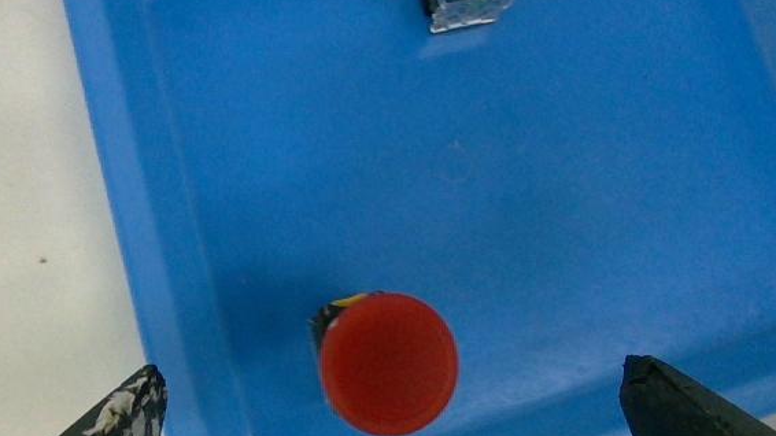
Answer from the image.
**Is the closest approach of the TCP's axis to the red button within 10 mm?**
no

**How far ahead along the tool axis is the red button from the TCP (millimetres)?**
40

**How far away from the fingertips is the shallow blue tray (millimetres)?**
113

